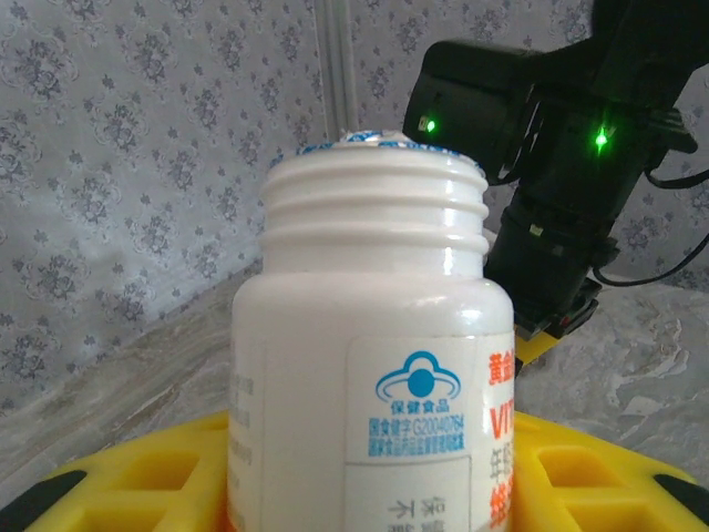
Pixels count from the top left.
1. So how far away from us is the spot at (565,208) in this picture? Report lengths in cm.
In this image, the depth of the spot at (565,208) is roughly 22.7cm.
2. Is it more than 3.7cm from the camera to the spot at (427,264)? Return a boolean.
true
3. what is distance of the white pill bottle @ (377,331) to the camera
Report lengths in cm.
From where the picture was taken, the white pill bottle @ (377,331) is about 5.1cm away.
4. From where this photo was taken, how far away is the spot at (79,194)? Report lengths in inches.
From the lens, the spot at (79,194) is about 17.9in away.
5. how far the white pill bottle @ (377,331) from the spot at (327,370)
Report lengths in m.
The spot at (327,370) lies at a distance from the white pill bottle @ (377,331) of about 0.008m.
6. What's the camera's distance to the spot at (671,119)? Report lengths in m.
The spot at (671,119) sits 0.197m from the camera.
